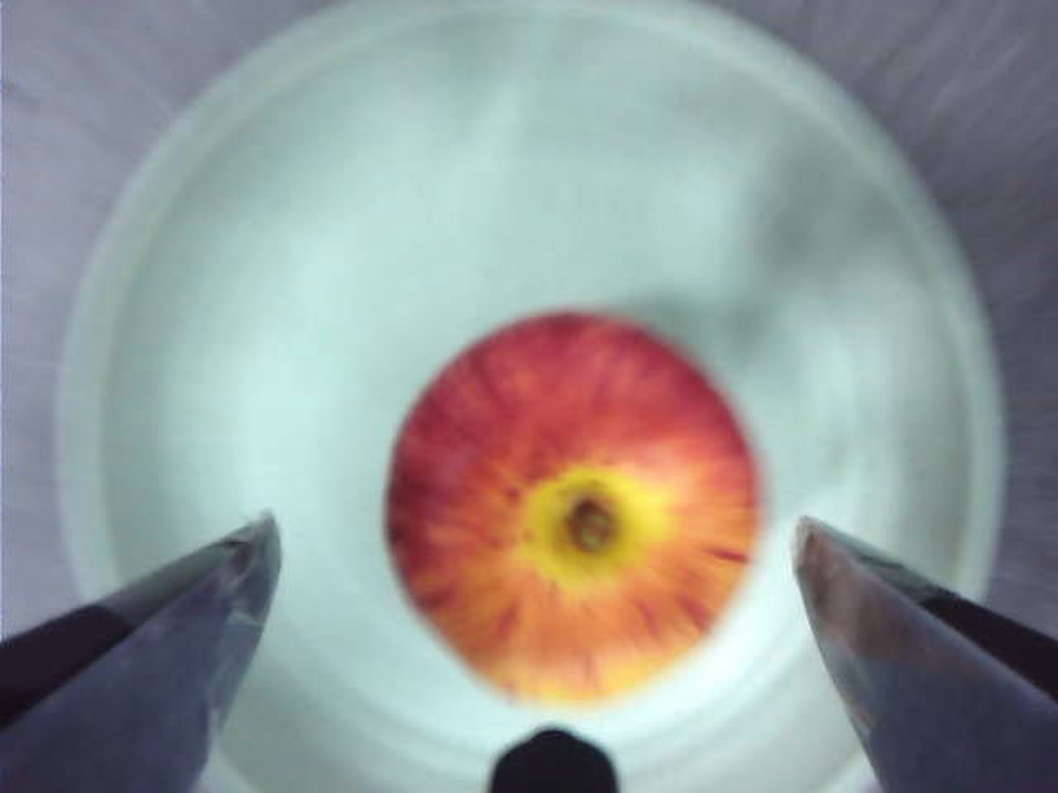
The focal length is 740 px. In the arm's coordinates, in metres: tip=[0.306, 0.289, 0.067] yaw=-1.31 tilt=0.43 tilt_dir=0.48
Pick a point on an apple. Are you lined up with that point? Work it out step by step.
Apple: pixel (572, 504)
Going straight down, the gripper lands at: (541, 537)
Offset right in the image ~ 0.006 m
Offset up in the image ~ 0.008 m
Image right, in the arm's axes = (cos(yaw), sin(yaw)) = (cos(-1.31), sin(-1.31)) = (0.258, -0.966)
Image up, in the arm's axes = (-sin(yaw), cos(yaw)) = (0.966, 0.258)
Move = offset right * image right + offset up * image up = 0.006 * (0.258, -0.966) + 0.008 * (0.966, 0.258) = (0.009, -0.004) m
New position = tip + move = (0.306, 0.289) + (0.009, -0.004) = (0.315, 0.285) m
Distance to move = sqrt(0.009**2 + (-0.004)**2) = 0.010 m
Lined up (within 0.02 m)? 0.010 < 0.02, so yes
